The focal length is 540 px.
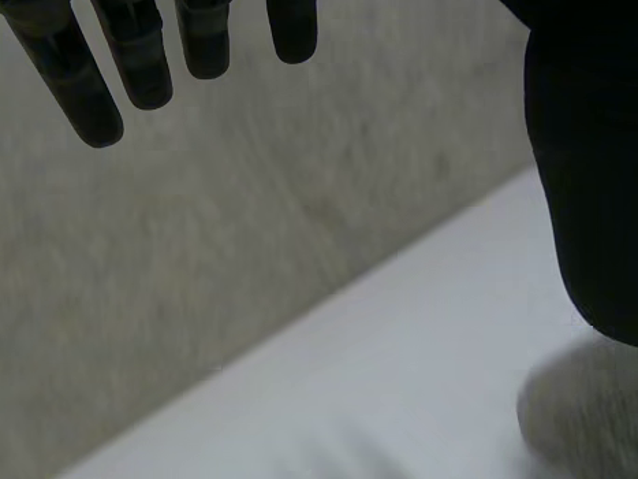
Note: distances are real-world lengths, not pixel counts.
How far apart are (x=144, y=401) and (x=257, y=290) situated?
0.19 metres

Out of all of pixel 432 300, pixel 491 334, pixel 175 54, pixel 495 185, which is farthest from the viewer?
pixel 495 185

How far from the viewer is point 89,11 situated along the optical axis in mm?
597

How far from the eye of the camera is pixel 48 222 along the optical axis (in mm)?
601

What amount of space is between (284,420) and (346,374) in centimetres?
6.8

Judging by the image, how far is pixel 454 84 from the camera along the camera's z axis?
2.432ft

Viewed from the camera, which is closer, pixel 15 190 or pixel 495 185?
pixel 15 190

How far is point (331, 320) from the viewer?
62.4 cm

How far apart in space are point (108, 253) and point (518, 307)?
1.480 ft

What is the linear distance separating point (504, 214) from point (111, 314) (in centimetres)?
48.8

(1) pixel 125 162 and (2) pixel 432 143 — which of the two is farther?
(2) pixel 432 143

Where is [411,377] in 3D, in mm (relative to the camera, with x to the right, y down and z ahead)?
(72, 107, 415)

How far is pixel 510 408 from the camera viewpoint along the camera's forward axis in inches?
12.85

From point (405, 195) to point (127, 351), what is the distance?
1.339 feet

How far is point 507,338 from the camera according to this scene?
39.8 centimetres

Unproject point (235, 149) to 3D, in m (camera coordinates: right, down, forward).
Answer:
(-0.102, -0.109, 0.659)

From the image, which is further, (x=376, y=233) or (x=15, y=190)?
(x=376, y=233)

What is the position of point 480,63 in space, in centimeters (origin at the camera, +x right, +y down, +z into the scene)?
(22.2, -24.1, 75.1)

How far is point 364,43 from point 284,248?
28.2 cm

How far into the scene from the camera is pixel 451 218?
2.470ft

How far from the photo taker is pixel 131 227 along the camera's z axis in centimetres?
62.8

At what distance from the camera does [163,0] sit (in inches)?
24.49

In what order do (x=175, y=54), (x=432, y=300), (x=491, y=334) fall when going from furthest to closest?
(x=175, y=54), (x=432, y=300), (x=491, y=334)
